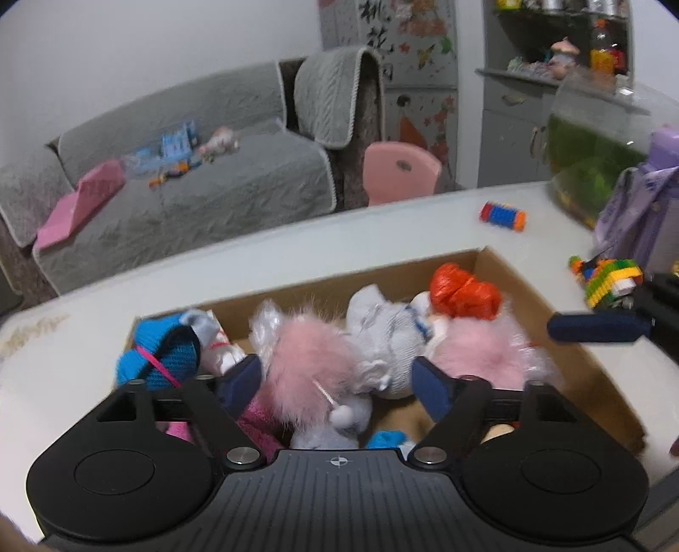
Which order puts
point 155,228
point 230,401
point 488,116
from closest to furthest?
1. point 230,401
2. point 155,228
3. point 488,116

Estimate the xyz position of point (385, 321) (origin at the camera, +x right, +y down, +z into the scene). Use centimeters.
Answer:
(2.9, 1.9, 20.0)

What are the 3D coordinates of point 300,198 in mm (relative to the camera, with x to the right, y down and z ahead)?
(-129, -309, 1034)

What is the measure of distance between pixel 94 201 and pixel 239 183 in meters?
0.55

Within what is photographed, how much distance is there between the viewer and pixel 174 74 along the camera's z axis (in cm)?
111.5

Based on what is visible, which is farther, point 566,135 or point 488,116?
point 488,116

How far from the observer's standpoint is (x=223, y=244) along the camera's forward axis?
1.346 ft

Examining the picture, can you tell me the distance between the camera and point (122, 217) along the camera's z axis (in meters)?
0.84

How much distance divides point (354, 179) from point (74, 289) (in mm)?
1102

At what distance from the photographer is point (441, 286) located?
0.22 m

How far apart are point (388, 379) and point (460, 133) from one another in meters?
1.49

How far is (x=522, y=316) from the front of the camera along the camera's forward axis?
22.8 cm

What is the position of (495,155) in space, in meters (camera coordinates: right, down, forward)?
(0.669, -0.579, 1.158)

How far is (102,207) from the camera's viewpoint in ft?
2.92

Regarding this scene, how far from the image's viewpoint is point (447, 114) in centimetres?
124.5

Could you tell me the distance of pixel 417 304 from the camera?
254 millimetres

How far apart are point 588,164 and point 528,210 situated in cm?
13.2

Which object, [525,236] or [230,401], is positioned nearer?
[230,401]

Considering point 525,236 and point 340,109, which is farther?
point 340,109

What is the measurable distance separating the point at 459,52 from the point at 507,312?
4.707 ft

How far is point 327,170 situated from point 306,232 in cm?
67.6

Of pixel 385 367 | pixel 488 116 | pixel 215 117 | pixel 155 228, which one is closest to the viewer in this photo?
pixel 385 367

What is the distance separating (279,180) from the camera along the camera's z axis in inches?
38.08
